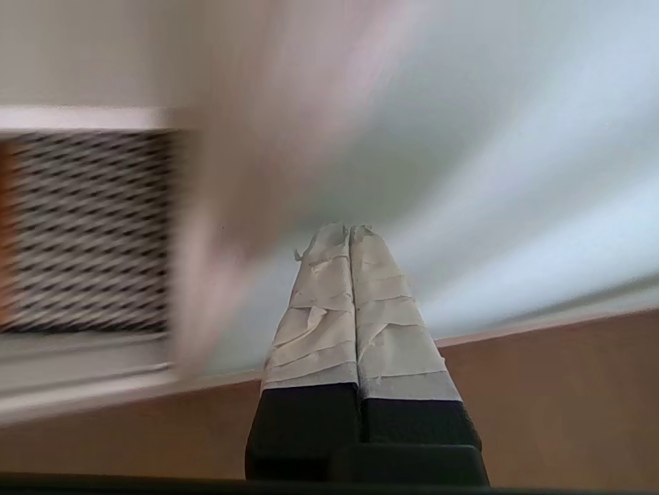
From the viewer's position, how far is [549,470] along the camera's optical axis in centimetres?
81.2

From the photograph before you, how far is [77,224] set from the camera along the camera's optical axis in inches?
18.94

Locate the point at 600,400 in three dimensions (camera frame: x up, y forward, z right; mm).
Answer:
(-299, 903, 528)

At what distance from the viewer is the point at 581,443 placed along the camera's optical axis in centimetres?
85.4

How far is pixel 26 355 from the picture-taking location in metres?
0.545

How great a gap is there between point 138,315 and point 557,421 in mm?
775

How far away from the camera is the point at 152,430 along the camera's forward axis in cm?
62.3

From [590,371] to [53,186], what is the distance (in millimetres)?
983

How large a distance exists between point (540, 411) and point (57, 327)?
81.7 cm

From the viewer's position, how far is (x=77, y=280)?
475 millimetres

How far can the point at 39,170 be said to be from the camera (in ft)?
1.535

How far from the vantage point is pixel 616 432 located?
0.889 meters

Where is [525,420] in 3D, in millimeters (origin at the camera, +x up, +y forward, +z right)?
(-315, 832, 355)

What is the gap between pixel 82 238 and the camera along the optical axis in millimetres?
481

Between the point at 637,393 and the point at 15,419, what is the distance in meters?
1.098

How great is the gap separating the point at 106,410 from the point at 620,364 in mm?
969

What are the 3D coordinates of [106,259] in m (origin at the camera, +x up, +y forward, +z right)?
(-0.013, 0.488, -0.252)

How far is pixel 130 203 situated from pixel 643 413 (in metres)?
1.031
